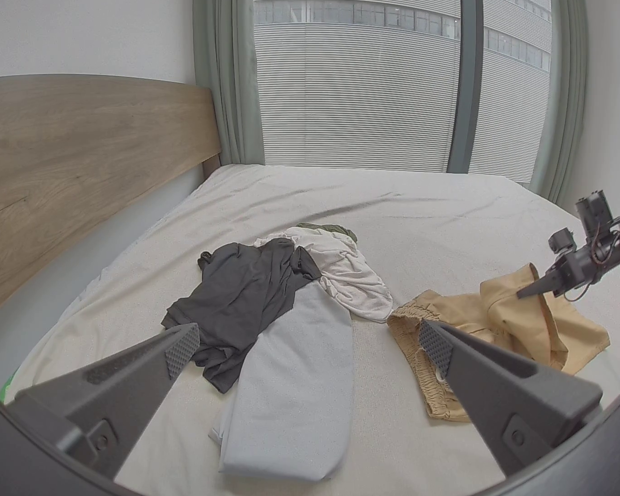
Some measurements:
Of the surface at column 174, row 147 and the surface at column 511, row 304, the one with the larger depth is the surface at column 174, row 147.
The straight-line distance between the surface at column 512, row 215 and the surface at column 390, row 107 is 990 mm.
The distance from the surface at column 219, row 190 to the surface at column 227, row 14 is 981 mm.
In camera coordinates, the surface at column 390, row 107 has a depth of 1306 mm.
Relative to the camera, the surface at column 219, row 190 is deeper than the surface at column 103, row 233 by 401 mm.
